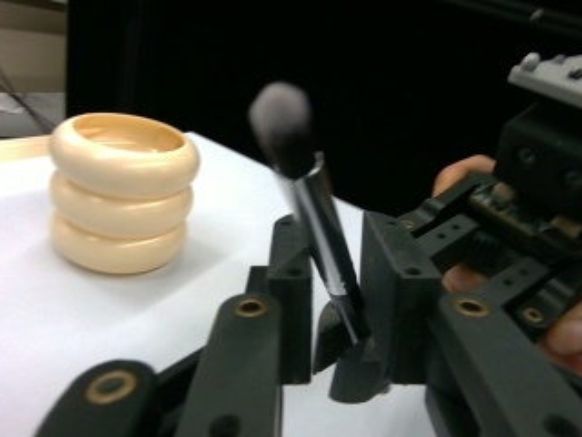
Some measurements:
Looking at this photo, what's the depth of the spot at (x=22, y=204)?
35.0 cm
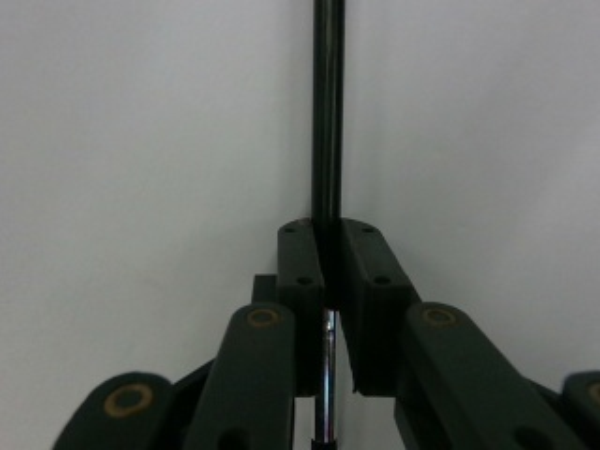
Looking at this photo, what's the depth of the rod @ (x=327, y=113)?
9.6 cm
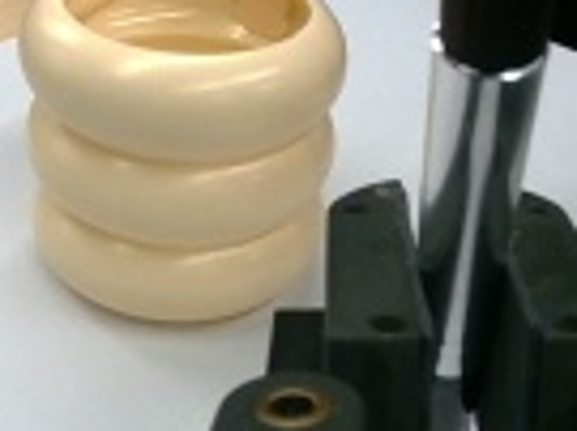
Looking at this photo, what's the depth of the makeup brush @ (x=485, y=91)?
7.4 cm
